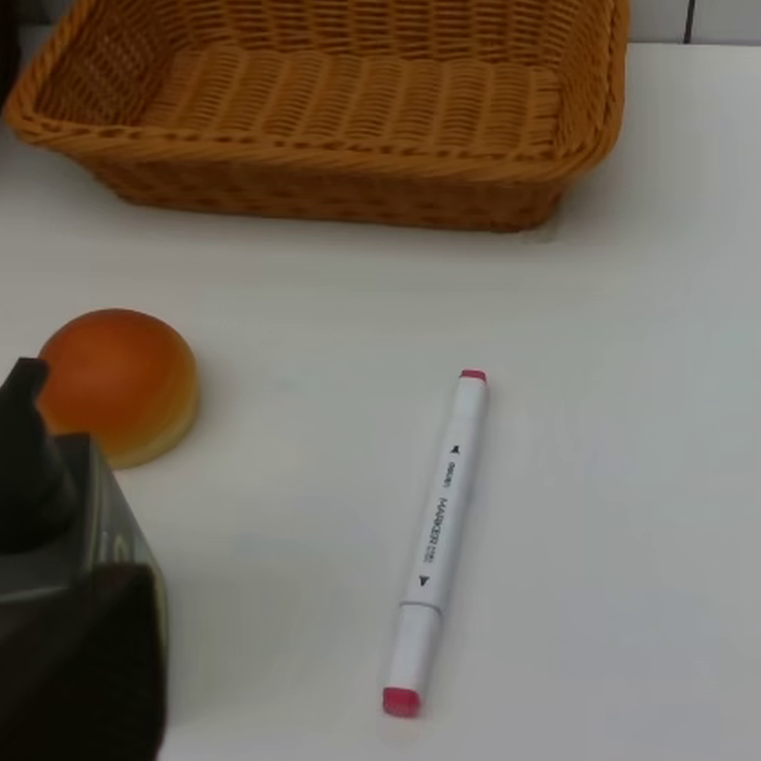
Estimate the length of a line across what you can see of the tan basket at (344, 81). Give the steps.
True span ≈ 29.5 cm
Opposite edges: (27, 69), (621, 95)
Apparent span = sqrt((621 - 27)^2 + (95 - 69)^2) = 595 px
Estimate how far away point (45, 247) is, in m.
0.556
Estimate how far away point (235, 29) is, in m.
0.661
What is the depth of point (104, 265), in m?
0.546
